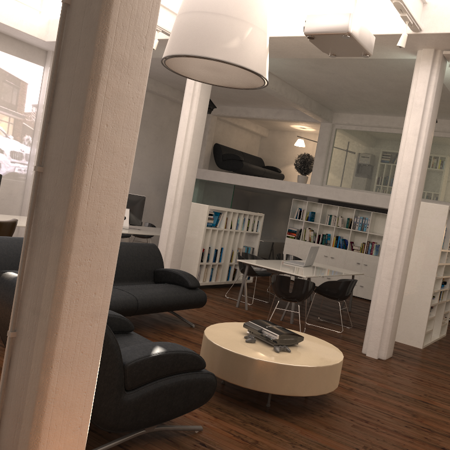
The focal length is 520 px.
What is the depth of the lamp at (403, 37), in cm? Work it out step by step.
Edge pixels: (408, 21), (398, 46)
Actual span ≈ 37.9 cm
Span in the image = sqrt((408 - 398)^2 + (46 - 21)^2) = 27 px
Depth = focal length * actual span / span in the image = 520 * 37.9 / 27 = 729.9 cm
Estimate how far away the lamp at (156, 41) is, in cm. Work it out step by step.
Edge pixels: (157, 30), (154, 49)
Actual span ≈ 36.0 cm
Span in the image = sqrt((157 - 154)^2 + (49 - 30)^2) = 19 px
Depth = focal length * actual span / span in the image = 520 * 36.0 / 19 = 985.3 cm
